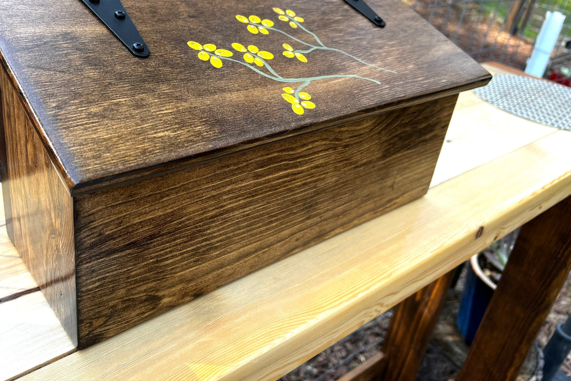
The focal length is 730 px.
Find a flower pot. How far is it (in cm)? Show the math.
Pixel: (474, 299)
Edges: (466, 343), (479, 254)
Apparent size = √((479 − 466)² + (343 − 254)²) = 90 px
Actual size ≈ 16.1 cm
Distance = focal length × actual size / apparent size = 730 × 16.1 / 90 = 130.6 cm
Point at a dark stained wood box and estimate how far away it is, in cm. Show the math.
Pixel: (206, 135)
Edges: (3, 185), (484, 71)
Apparent size = √((484 − 3)² + (185 − 71)²) = 494 px
Actual size ≈ 39.7 cm
Distance = focal length × actual size / apparent size = 730 × 39.7 / 494 = 58.7 cm
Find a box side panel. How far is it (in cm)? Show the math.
Pixel: (243, 212)
Edges: (78, 280), (448, 123)
Apparent size = √((448 − 78)² + (280 − 123)²) = 402 px
Actual size ≈ 33.0 cm
Distance = focal length × actual size / apparent size = 730 × 33.0 / 402 = 59.9 cm
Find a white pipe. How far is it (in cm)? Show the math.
Pixel: (545, 44)
Edges: (532, 74), (557, 12)
Apparent size = √((557 − 532)² + (74 − 12)²) = 67 px
Actual size ≈ 11.1 cm
Distance = focal length × actual size / apparent size = 730 × 11.1 / 67 = 120.9 cm
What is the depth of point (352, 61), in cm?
67.4
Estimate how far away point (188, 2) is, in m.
0.656
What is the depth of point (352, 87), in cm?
64.0
